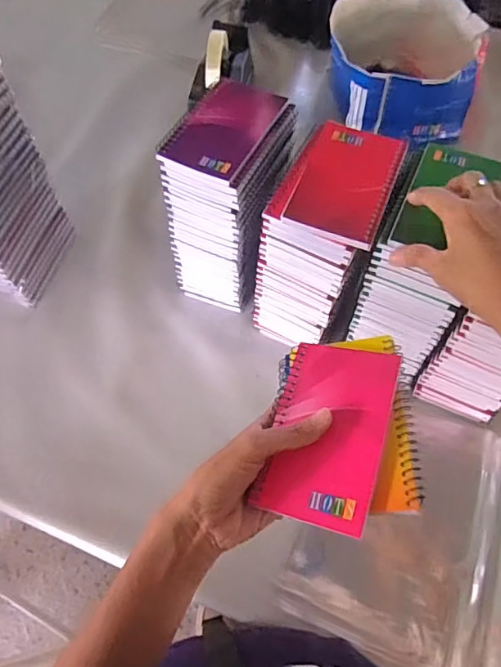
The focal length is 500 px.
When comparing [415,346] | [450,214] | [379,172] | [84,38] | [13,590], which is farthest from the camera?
[13,590]

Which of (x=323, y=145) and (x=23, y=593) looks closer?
(x=323, y=145)

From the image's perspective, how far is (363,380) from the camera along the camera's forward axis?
1.209 ft

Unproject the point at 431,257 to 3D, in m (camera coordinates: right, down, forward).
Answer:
(0.145, -0.062, 0.405)

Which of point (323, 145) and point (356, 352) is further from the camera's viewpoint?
point (323, 145)

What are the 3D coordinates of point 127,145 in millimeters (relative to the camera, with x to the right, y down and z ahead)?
(-191, -291, 781)

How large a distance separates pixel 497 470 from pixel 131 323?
0.464 meters

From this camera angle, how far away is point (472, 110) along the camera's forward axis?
75.9 cm

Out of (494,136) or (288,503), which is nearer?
(288,503)

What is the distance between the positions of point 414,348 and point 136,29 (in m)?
0.771

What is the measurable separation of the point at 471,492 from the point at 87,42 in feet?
3.040

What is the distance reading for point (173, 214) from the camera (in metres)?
0.542

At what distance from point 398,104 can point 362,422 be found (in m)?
0.521

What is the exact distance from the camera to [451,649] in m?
0.485

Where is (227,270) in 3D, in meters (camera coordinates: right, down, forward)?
(-0.026, -0.075, 0.592)

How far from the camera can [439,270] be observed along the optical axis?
39.0cm

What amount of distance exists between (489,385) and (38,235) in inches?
21.54

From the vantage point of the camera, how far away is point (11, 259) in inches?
22.95

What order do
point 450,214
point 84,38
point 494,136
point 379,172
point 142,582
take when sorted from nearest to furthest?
point 142,582 < point 450,214 < point 379,172 < point 494,136 < point 84,38

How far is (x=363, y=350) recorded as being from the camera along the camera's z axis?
0.385 meters

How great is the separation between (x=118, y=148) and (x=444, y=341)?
563 millimetres

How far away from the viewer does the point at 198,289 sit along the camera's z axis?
647 millimetres

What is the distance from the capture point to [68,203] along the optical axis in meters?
0.695
